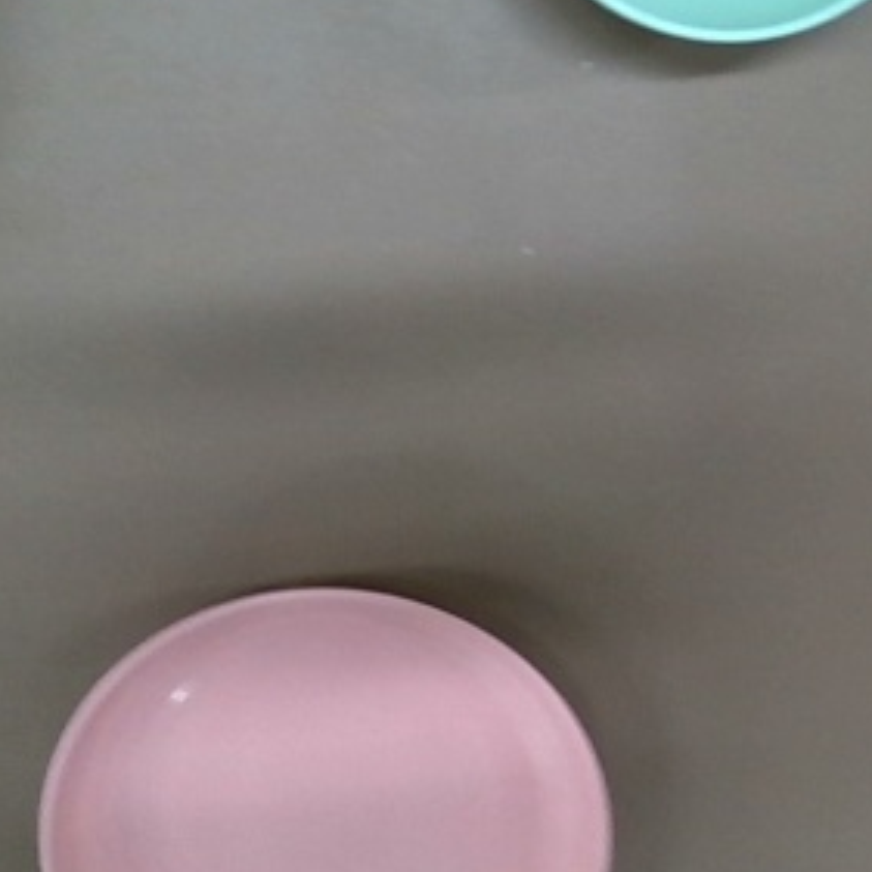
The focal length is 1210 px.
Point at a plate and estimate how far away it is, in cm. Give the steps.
Location: (327, 836)
Endpoints: (41, 837), (609, 837)
Span in pixels = 609 − 41 = 568 px
Actual span ≈ 19.9 cm
Distance = focal length × actual span ÷ span in pixels = 1210 × 19.9 ÷ 568 = 42.4 cm
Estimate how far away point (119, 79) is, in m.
0.37
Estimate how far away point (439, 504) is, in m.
0.42
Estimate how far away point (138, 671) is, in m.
0.41
